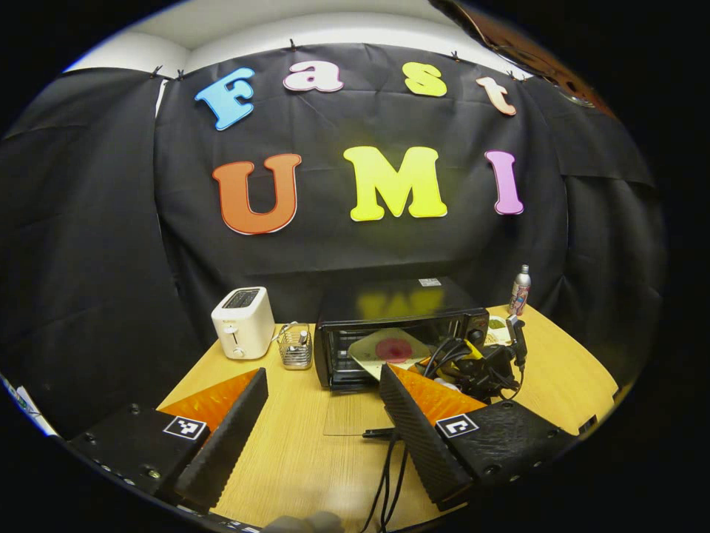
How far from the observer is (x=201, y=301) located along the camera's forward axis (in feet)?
2.348

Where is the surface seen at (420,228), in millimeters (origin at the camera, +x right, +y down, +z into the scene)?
(208, -135, 717)

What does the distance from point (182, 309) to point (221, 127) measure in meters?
0.750

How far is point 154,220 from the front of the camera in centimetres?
53.9

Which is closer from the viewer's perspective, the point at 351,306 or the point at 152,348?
the point at 351,306

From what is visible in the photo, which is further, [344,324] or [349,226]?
[349,226]

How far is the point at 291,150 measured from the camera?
0.635 metres

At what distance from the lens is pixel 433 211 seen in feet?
2.338

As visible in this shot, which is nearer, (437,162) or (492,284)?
(437,162)

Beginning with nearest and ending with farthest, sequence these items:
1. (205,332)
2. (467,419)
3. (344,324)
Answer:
1. (467,419)
2. (344,324)
3. (205,332)

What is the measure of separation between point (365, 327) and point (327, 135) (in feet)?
2.109

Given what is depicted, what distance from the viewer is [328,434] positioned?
0.991ft

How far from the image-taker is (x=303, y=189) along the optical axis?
0.666m

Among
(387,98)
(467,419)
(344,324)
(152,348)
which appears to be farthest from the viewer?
(387,98)

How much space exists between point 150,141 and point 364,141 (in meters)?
0.737

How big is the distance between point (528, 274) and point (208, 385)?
3.015 ft

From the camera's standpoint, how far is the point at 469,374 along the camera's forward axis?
258 mm

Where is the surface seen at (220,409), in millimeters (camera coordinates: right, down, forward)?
(-60, 76, 77)

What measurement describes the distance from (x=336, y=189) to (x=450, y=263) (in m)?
0.454

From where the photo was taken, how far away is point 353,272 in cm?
73.1

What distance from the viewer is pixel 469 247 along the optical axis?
0.742 meters

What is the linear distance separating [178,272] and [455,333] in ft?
2.792

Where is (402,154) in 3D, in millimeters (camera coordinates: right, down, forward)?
(163, -403, 668)
